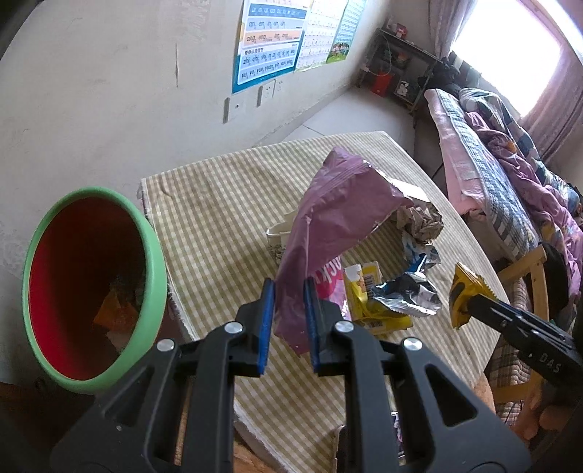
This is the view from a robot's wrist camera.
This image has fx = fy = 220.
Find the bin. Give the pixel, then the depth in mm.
[153, 255], 192 mm
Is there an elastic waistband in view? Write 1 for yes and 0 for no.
0
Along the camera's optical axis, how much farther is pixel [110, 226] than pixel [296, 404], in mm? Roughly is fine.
The depth of pixel [110, 226] exceeds that of pixel [296, 404] by 69 mm.
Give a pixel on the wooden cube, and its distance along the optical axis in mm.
This photo doesn't show any wooden cube.
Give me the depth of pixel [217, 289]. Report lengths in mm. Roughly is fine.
The z-distance from the camera to pixel [217, 289] is 221 mm.
